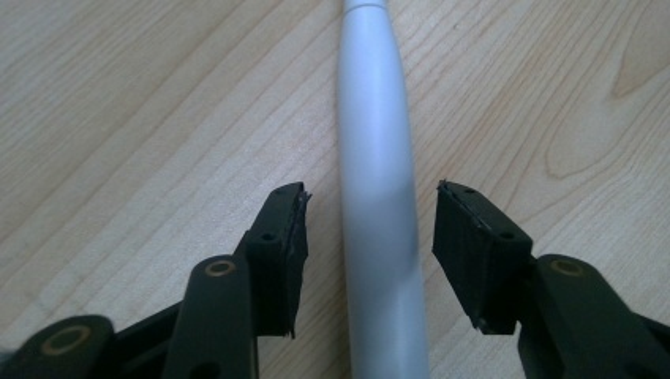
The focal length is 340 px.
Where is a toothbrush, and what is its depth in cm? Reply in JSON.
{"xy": [384, 280], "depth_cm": 9.6}
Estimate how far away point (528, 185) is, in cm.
13.1
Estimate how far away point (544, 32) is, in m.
0.136
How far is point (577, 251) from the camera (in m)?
0.130
